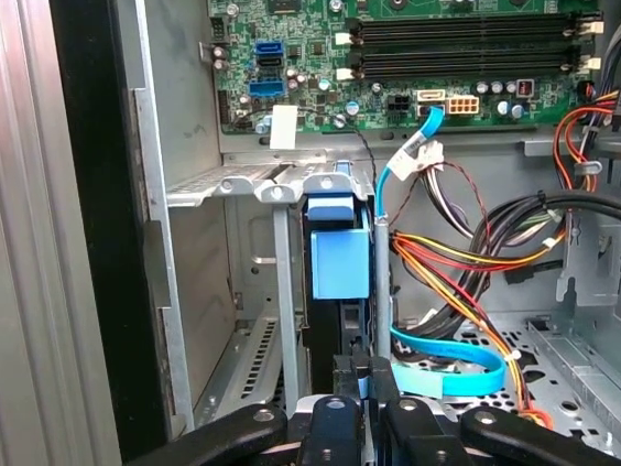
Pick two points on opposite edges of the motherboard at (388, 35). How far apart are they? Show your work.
Physical size ~ 23.8 cm
Endpoints: (213, 35), (594, 35)
Size in pixels = 594 - 213 = 381 px
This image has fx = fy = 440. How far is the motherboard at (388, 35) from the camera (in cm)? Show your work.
Distance from the camera = focal length * physical size / size in pixels = 440 * 23.8 / 381 = 27.5 cm
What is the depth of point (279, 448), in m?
0.10
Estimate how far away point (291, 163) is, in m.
0.30
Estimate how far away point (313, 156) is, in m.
0.30
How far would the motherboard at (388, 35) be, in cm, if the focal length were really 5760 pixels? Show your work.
Distance from the camera = focal length * physical size / size in pixels = 5760 * 23.8 / 381 = 359.8 cm
